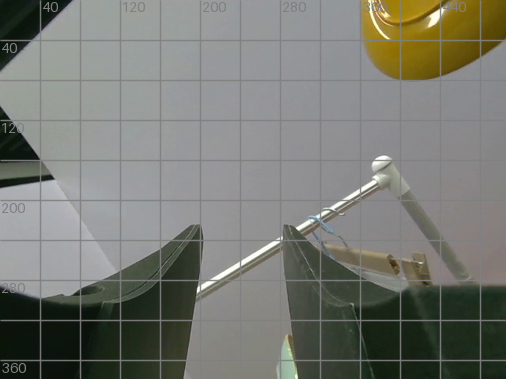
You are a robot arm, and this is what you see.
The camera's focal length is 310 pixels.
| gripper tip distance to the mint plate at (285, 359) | 22.9 centimetres. |
